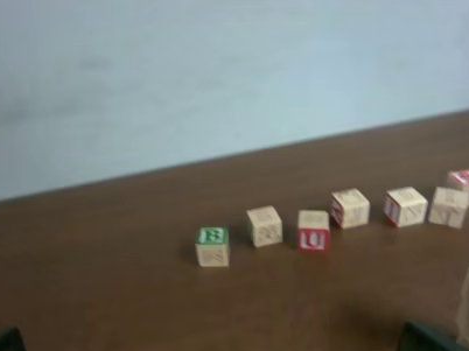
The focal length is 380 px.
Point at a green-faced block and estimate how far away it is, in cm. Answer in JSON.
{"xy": [211, 234], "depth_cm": 39.7}
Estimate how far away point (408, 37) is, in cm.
55.6
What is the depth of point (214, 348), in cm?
32.0
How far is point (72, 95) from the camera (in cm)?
51.1
